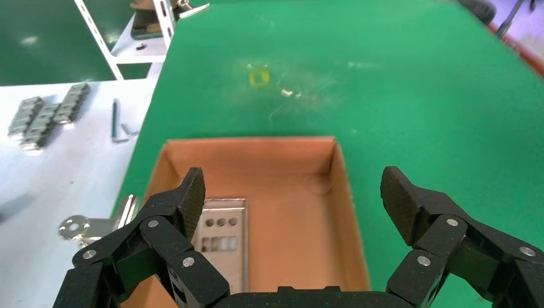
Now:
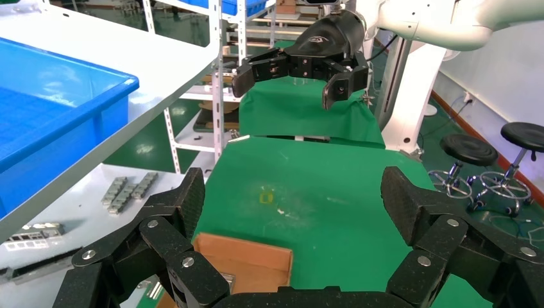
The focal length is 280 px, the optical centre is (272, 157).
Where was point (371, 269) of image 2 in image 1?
[447, 145]
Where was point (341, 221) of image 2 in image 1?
[379, 89]
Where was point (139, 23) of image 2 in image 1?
out of view
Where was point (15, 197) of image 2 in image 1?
out of view
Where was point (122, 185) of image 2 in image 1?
[35, 108]
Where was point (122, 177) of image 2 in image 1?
[33, 98]
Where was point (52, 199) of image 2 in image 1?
out of view
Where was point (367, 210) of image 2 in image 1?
[408, 69]
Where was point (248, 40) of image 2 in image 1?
out of view
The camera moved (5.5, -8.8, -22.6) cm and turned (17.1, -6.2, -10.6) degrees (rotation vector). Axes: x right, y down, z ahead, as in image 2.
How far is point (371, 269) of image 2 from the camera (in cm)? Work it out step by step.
In image 1: (447, 145)
Lens distortion: small
With the camera's turn undone = (447, 145) rotated by (-17.1, 6.2, 10.6) degrees = (494, 273)
Shift in x = 494 - 371 = 123 px
Pixels from centre = 494 - 272 = 222 px
Depth = (focal length * move right - pixels from centre * move ahead) / shift = (280 * 5.5 - 222 * (-22.6)) / 123 = (1540 - (-5017.2)) / 123 = 6557.2 / 123 = 53.3 cm
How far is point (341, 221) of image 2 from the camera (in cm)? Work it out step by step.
In image 1: (379, 89)
Lens distortion: small
With the camera's turn undone = (379, 89) rotated by (-17.1, 6.2, 10.6) degrees = (417, 197)
Shift in x = 417 - 341 = 76 px
Pixels from centre = 417 - 272 = 145 px
Depth = (focal length * move right - pixels from centre * move ahead) / shift = (280 * 5.5 - 145 * (-22.6)) / 76 = (1540 - (-3277)) / 76 = 4817 / 76 = 63.4 cm
